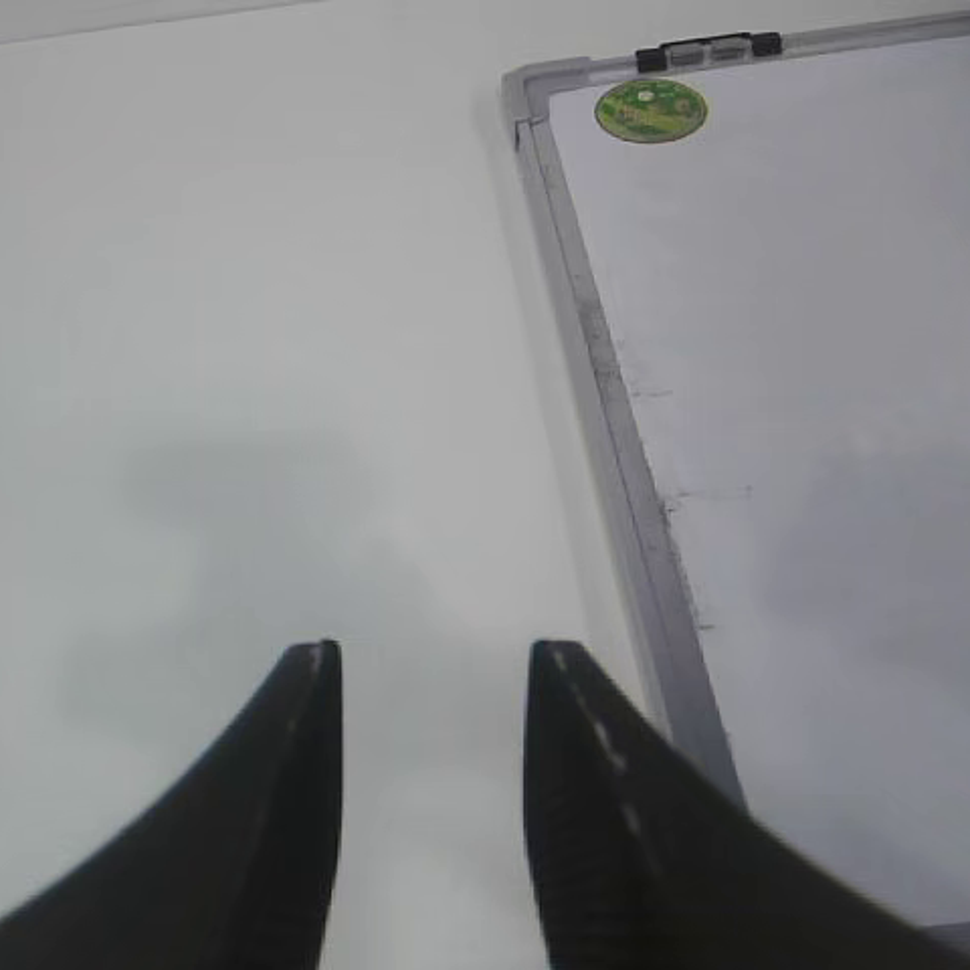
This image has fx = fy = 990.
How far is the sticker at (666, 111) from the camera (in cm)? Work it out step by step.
True span ≈ 5.8 cm
Edge pixels: (597, 111), (706, 111)
Span in pixels = 706 - 597 = 109 px
Distance = focal length · true span / span in pixels = 990 · 5.8 / 109 = 52.7 cm
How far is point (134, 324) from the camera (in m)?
0.47
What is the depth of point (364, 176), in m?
0.53
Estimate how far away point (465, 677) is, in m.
0.35
